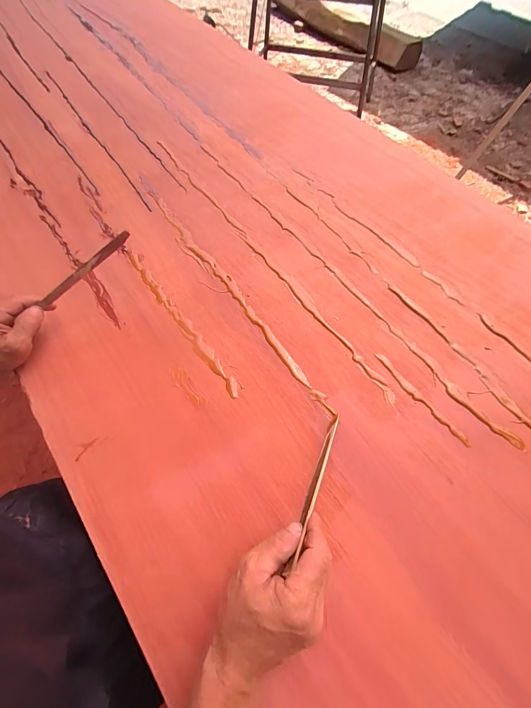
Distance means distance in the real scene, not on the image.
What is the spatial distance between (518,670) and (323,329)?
39.5cm

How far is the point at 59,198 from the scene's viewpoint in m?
0.547

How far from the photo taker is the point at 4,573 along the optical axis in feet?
0.797

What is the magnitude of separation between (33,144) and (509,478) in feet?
3.280

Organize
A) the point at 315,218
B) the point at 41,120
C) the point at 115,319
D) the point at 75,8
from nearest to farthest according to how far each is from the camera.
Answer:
the point at 115,319
the point at 315,218
the point at 41,120
the point at 75,8

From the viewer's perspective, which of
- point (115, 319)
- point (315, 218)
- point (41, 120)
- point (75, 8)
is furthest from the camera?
point (75, 8)

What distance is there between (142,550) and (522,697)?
15.24 inches

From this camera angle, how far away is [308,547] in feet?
0.850

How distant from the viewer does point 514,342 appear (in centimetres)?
40.8

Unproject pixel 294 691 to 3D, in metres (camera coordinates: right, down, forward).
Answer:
(0.027, 0.317, 0.278)

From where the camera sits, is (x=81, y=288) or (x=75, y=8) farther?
(x=75, y=8)

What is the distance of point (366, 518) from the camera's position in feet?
1.098

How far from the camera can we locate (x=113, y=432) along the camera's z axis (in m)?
0.385

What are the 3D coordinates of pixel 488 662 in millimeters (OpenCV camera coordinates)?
(210, 291, 279)

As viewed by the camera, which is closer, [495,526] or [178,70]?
[495,526]

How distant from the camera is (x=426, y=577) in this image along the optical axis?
306 mm

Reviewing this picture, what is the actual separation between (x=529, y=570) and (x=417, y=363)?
0.791ft

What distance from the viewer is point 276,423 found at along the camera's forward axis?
1.245 ft

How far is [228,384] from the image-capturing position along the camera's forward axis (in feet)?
1.319

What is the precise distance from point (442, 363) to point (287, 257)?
277 millimetres

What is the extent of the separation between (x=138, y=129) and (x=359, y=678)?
0.912 meters

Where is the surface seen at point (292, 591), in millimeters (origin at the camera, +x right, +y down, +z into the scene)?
(22, 190, 237)

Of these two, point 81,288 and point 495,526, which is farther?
point 81,288
